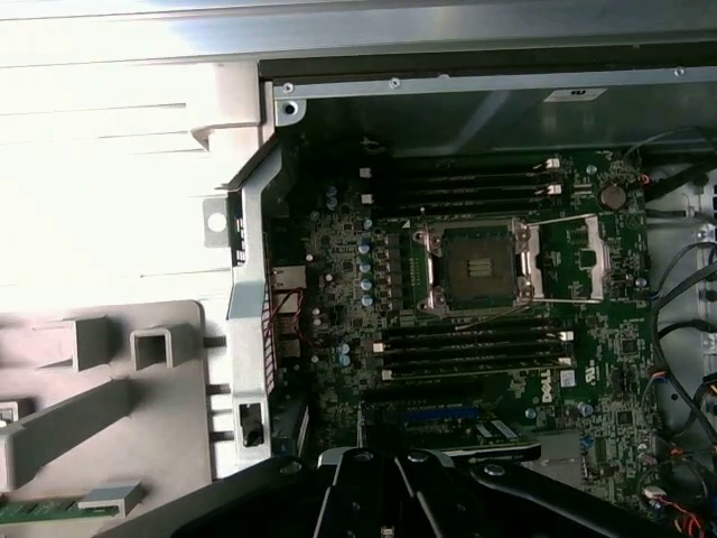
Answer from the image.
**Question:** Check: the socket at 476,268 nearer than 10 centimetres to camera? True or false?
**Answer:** false

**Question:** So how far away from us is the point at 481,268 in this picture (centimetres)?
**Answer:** 35.7 centimetres

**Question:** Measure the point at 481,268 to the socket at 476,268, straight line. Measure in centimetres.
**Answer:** 0.4 centimetres

